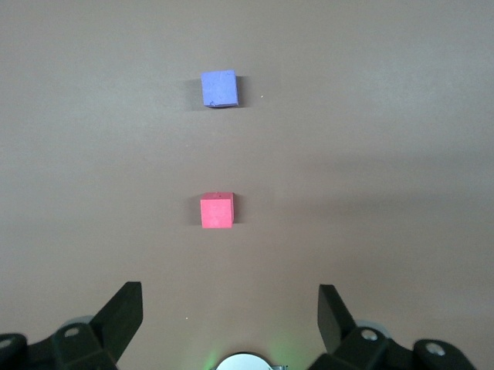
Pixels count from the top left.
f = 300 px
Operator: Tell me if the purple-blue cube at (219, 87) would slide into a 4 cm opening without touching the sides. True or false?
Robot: False
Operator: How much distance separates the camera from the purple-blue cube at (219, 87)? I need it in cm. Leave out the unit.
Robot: 53.9
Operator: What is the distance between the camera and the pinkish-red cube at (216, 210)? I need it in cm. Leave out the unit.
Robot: 58.9
